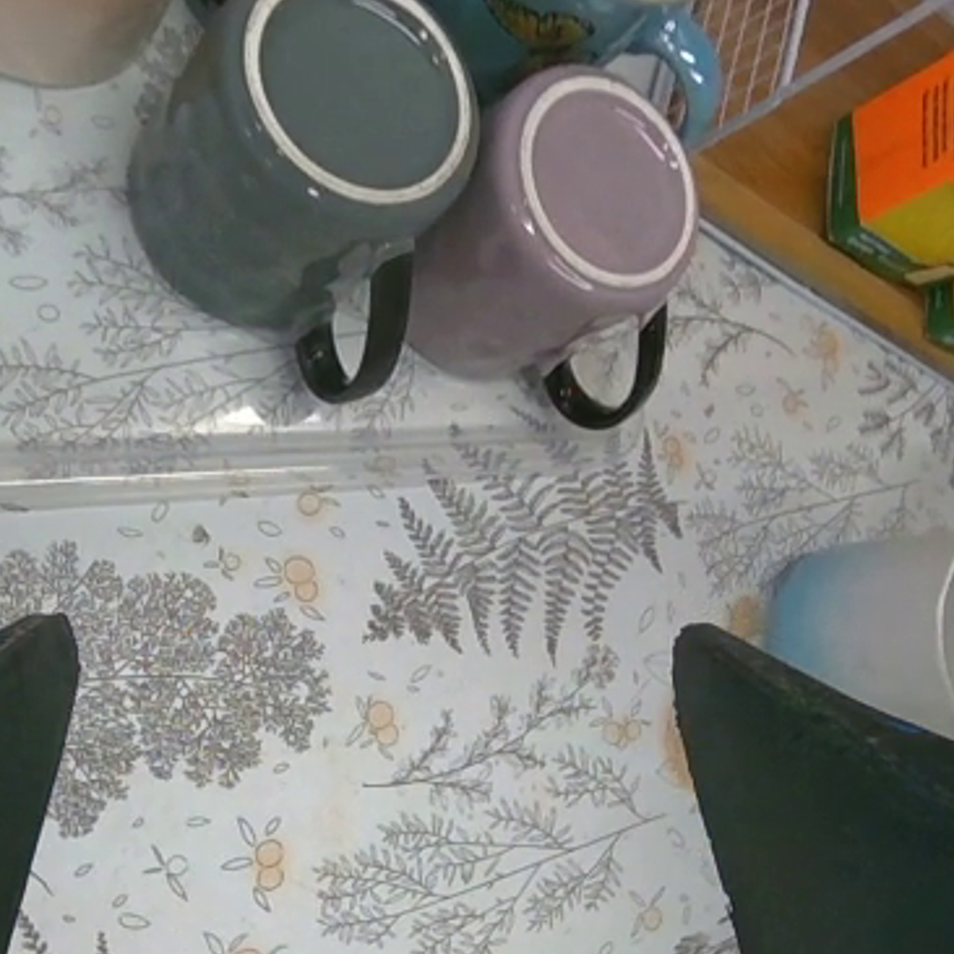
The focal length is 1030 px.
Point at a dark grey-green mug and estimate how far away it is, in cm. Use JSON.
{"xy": [311, 139], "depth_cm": 27.6}
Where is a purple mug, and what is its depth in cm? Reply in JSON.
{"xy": [566, 238], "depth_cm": 31.6}
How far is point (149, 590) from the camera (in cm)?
33.4
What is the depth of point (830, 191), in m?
0.480
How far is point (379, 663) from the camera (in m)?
0.369
